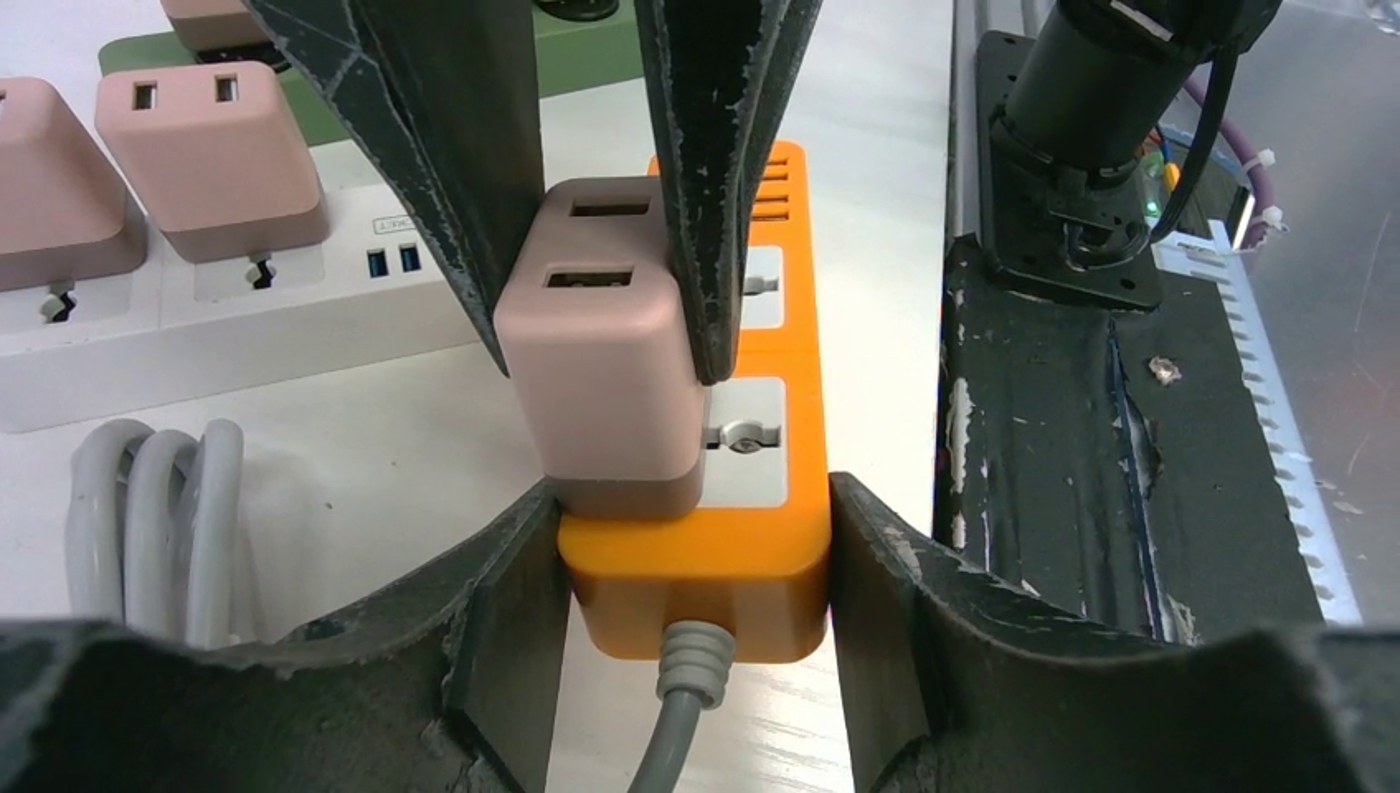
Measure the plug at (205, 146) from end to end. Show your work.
Actual span ≈ 5.0 cm
Edges: (186, 66), (233, 257)
Span in pixels = √((233 − 186)² + (257 − 66)²) = 197 px
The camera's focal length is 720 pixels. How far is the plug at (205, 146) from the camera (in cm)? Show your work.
Distance = focal length × actual span ÷ span in pixels = 720 × 5.0 ÷ 197 = 18.3 cm
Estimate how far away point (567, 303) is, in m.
0.097
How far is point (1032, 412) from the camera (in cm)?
24.9
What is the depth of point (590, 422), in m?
0.106
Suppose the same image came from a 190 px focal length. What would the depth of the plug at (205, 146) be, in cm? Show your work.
Distance = focal length × actual span ÷ span in pixels = 190 × 5.0 ÷ 197 = 4.8 cm
